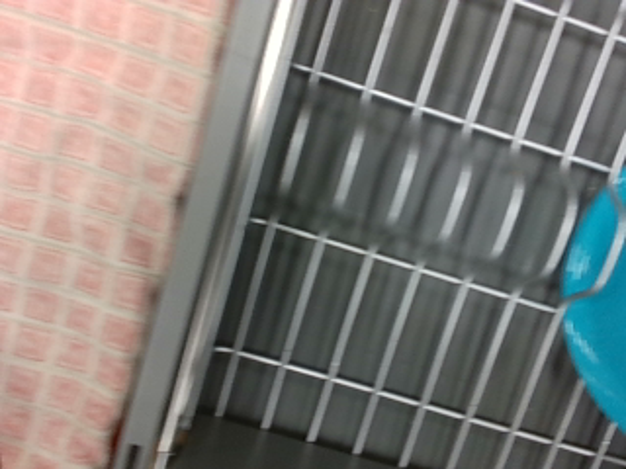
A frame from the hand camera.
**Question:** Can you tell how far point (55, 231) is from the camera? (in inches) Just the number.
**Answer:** 12.0

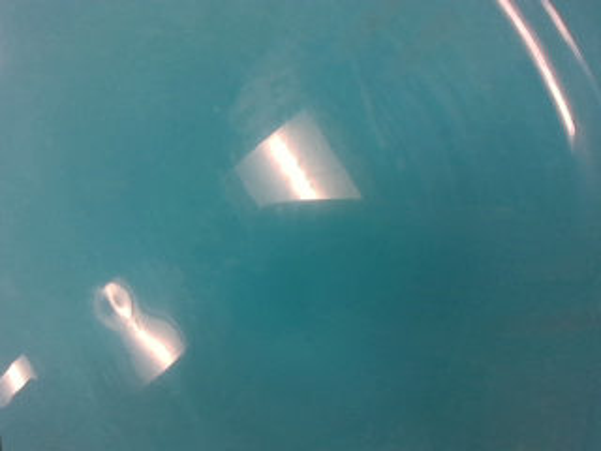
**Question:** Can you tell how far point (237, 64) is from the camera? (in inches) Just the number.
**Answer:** 3.3

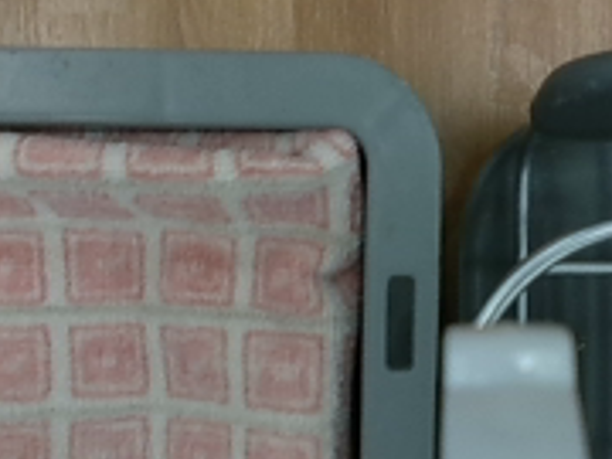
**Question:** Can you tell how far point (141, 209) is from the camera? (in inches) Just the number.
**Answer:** 9.2

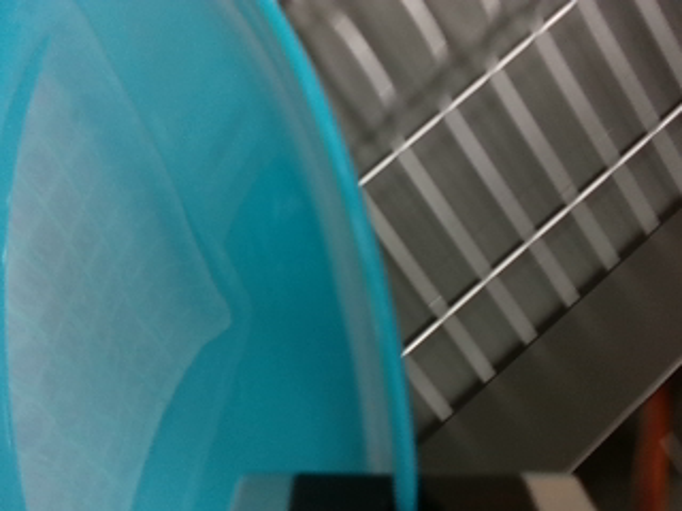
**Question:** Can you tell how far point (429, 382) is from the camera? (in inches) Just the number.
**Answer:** 13.9

